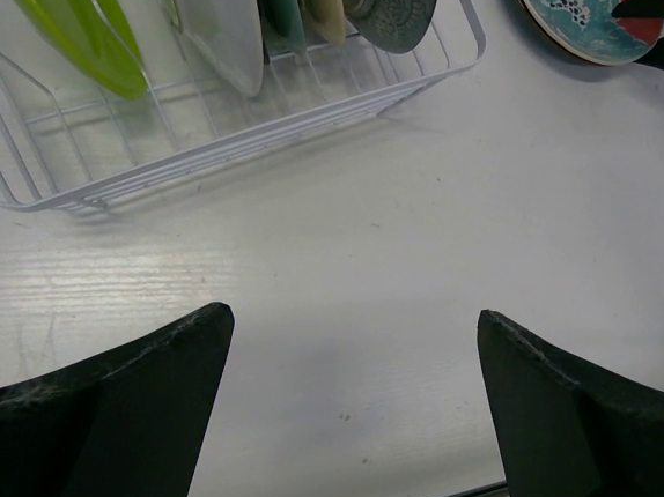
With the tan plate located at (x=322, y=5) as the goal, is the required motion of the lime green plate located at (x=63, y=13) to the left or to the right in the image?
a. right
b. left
a.
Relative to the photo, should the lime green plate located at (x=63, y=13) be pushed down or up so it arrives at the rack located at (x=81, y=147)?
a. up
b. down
b.
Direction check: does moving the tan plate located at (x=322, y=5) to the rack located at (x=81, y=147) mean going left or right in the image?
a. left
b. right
a.
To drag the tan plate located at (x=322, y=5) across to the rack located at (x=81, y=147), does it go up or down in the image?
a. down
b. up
a.
